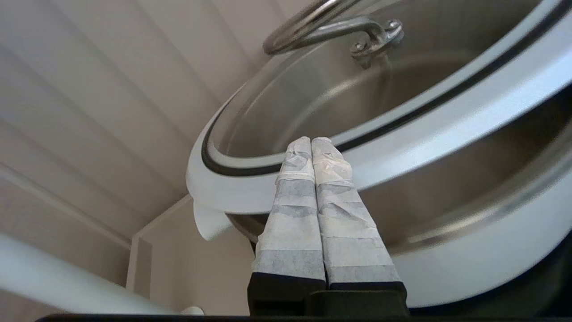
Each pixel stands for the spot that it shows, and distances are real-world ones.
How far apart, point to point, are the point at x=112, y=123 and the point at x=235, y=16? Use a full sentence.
The vector from the point at x=112, y=123 to the point at x=235, y=16 has a length of 22.9 cm.

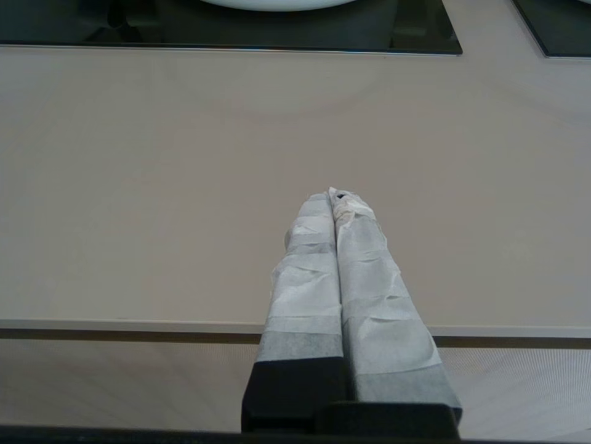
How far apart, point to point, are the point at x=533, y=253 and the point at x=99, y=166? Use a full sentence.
The vector from the point at x=533, y=253 to the point at x=99, y=166 has a length of 29.0 cm.

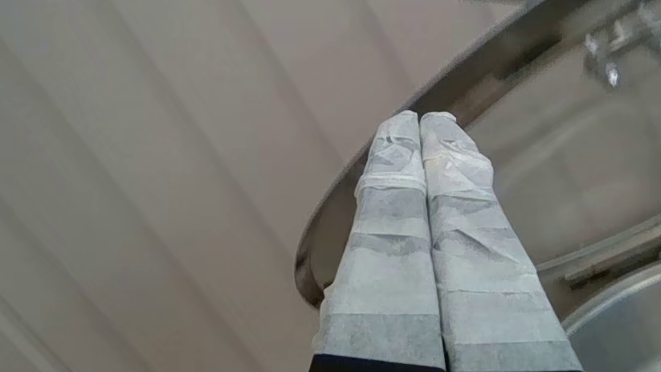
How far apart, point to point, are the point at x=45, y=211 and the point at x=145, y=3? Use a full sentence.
The vector from the point at x=45, y=211 to the point at x=145, y=3 has a length of 16.8 cm.

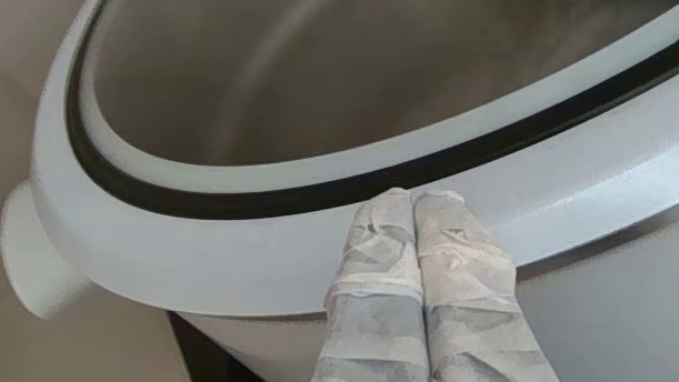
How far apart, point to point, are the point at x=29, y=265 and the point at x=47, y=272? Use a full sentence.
The vector from the point at x=29, y=265 to the point at x=47, y=272 has a length of 0.8 cm.

